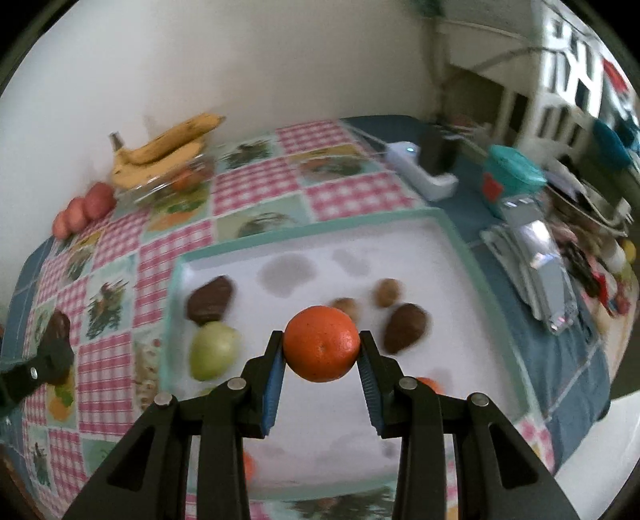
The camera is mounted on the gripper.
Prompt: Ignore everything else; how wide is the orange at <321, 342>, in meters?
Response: 0.033

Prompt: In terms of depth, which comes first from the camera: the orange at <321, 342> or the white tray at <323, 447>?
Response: orange

